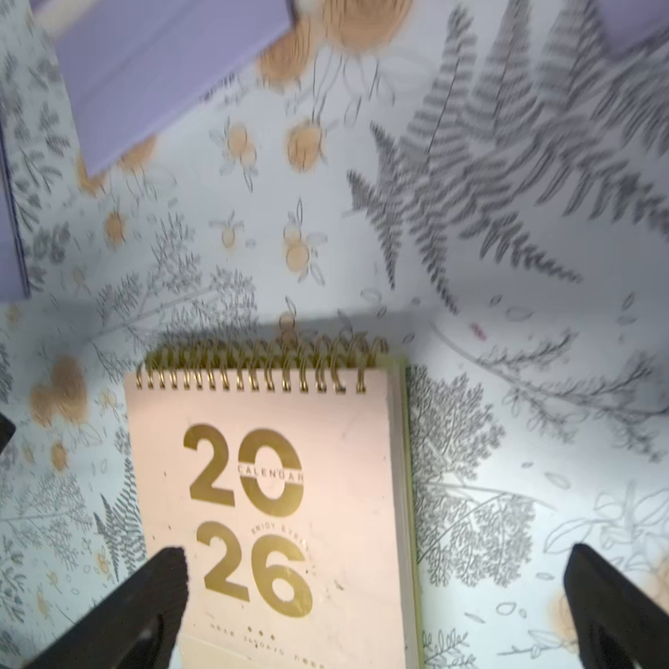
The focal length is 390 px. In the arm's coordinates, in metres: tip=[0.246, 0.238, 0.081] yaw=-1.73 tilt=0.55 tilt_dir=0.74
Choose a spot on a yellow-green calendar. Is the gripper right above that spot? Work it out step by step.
Yellow-green calendar: at (341, 488)
Where the gripper would land: (447, 457)
Gap right in the picture: about -0.034 m
Gap up in the picture: about -0.008 m
Picture right, in the arm's axes = (cos(yaw), sin(yaw)) = (cos(-1.73), sin(-1.73)) = (-0.159, -0.987)
Picture up, in the arm's axes = (-sin(yaw), cos(yaw)) = (0.987, -0.159)
Move = gap right * picture right + gap up * picture up = -0.034 * (-0.159, -0.987) + (-0.008) * (0.987, -0.159) = (-0.002, 0.035) m
New position = tip + move = (0.246, 0.238) + (-0.002, 0.035) = (0.244, 0.273) m
Length of the move = sqrt((-0.002)^2 + 0.035^2) = 0.035 m
Lined up (within 0.02 m)? 0.035 >= 0.02, so no
